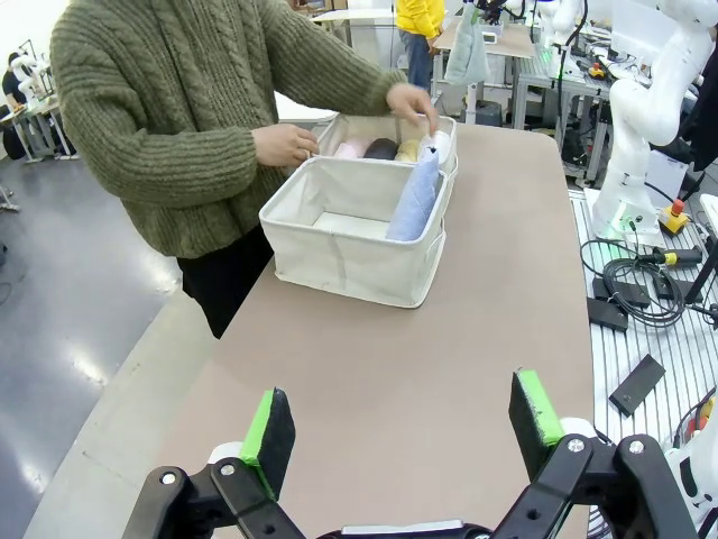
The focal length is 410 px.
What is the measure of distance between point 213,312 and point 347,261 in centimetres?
47.4

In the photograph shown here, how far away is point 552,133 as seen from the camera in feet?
8.75

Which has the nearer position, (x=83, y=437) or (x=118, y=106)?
(x=118, y=106)

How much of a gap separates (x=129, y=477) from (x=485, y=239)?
59.17 inches

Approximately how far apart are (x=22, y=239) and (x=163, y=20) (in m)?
3.26

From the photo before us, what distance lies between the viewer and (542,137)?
1.08 m

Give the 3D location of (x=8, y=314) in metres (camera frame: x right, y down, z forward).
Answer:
(-2.342, 0.269, 1.997)

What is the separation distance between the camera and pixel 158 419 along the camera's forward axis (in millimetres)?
1456

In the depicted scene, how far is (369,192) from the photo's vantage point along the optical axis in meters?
0.80

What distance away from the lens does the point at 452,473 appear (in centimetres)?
46.7

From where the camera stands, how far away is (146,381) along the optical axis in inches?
62.69

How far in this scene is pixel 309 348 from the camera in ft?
2.05

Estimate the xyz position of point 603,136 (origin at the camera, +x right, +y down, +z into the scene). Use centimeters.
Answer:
(159.9, -90.1, 221.7)

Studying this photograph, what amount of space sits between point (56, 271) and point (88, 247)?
0.29 metres

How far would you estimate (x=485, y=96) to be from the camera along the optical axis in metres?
3.29

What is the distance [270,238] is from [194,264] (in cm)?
28.3

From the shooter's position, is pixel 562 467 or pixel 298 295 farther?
pixel 298 295

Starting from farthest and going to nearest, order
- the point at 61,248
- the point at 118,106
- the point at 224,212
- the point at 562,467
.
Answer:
1. the point at 61,248
2. the point at 224,212
3. the point at 118,106
4. the point at 562,467

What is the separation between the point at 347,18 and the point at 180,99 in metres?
3.47

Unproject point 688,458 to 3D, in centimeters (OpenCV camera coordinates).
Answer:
(44.2, 24.6, 37.2)

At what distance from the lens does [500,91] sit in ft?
11.04

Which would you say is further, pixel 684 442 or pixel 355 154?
pixel 355 154

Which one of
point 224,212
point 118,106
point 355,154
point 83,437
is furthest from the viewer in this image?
point 83,437
